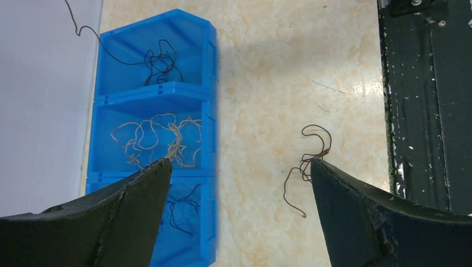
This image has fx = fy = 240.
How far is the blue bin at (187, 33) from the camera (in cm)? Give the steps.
True span ~ 25.0 cm
Edge pixels: (98, 58), (216, 47)
Span in the image = sqrt((216 - 98)**2 + (58 - 47)**2) = 119 px
Depth = focal length * true span / span in the image = 240 * 25.0 / 119 = 50.4 cm
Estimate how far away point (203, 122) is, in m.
0.447
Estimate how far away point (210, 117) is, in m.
0.452
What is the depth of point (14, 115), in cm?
53.5
